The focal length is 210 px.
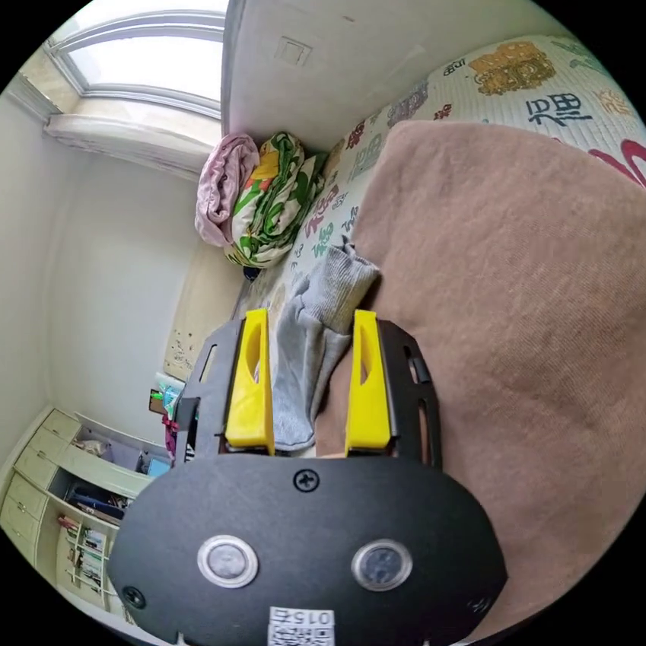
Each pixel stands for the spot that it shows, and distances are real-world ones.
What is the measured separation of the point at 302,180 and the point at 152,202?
2.132 meters

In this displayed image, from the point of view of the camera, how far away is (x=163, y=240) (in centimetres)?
209.6

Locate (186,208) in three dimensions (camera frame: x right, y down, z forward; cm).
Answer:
(-167.1, -141.6, 207.6)

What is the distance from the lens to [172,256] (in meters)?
2.215

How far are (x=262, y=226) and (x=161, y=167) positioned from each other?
1.936m

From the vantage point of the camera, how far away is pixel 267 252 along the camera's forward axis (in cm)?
127.5

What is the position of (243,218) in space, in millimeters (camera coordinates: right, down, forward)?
(-484, -646, 1168)

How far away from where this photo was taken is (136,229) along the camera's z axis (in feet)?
6.176

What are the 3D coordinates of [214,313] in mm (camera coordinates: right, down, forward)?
(-1501, -135, 2703)

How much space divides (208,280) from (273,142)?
1.956m

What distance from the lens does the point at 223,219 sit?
1225mm

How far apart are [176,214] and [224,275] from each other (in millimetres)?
1028

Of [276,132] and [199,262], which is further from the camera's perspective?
[199,262]

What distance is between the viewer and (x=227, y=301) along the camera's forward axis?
2.723m

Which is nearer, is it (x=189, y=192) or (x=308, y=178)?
(x=308, y=178)

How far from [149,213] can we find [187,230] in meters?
0.585

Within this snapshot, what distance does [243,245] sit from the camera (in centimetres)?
121.1

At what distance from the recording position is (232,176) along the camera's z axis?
45.82 inches

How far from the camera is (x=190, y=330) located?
263.6cm

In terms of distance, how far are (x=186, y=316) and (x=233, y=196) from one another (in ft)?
6.610
